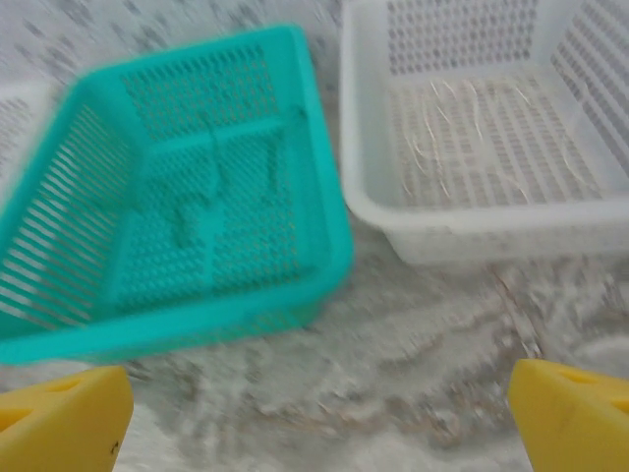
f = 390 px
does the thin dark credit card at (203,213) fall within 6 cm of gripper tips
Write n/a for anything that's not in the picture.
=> n/a
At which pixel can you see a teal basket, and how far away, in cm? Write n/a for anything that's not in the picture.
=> (177,315), 21 cm
